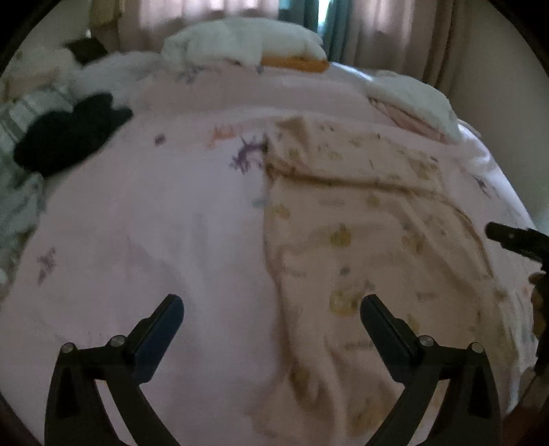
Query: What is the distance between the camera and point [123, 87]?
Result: The camera is 43.2 centimeters from point [123, 87].
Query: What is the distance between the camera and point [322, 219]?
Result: The camera is 21.1 centimeters from point [322, 219].
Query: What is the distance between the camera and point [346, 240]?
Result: The camera is 19.5 centimeters from point [346, 240].
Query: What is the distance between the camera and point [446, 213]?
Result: The camera is 24.6 centimeters from point [446, 213].
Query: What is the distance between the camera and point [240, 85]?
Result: The camera is 44.0 centimeters from point [240, 85].
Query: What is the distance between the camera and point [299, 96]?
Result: The camera is 42.9 centimeters from point [299, 96].
